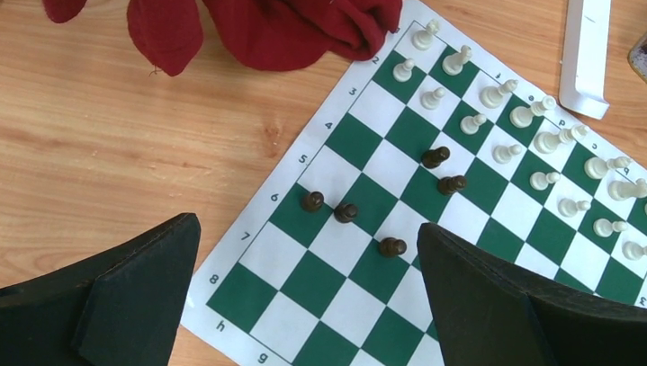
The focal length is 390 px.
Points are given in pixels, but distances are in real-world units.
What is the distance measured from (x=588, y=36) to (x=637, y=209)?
0.164 m

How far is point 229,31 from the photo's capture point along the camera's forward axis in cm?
22.3

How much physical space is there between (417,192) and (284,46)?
0.520 ft

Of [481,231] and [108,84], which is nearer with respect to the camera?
[108,84]

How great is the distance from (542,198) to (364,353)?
202 millimetres

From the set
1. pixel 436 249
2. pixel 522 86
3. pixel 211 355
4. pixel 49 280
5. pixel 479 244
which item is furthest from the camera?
pixel 522 86

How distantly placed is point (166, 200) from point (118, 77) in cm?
10.3

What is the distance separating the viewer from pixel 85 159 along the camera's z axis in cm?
27.4

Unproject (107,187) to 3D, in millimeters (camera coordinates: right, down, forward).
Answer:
(-156, 3, 273)

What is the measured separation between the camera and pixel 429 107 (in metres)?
0.333

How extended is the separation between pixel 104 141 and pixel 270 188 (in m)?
0.127

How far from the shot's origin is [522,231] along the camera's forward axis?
0.333 meters

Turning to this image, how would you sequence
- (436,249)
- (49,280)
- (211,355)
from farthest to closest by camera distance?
(211,355) > (436,249) > (49,280)

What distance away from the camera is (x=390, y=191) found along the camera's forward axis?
12.41 inches

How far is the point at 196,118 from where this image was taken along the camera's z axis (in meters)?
0.295

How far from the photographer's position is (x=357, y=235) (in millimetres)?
304

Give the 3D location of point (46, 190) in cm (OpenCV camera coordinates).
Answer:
(-19.6, 0.5, 26.5)

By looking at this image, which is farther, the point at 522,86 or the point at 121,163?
the point at 522,86

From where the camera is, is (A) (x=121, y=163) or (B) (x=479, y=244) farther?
(B) (x=479, y=244)

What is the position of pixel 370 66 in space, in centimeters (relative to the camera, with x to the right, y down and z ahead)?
(4.0, -10.0, 33.2)

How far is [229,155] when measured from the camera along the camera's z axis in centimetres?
29.6

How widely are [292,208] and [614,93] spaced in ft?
1.092

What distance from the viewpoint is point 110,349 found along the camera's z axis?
85mm
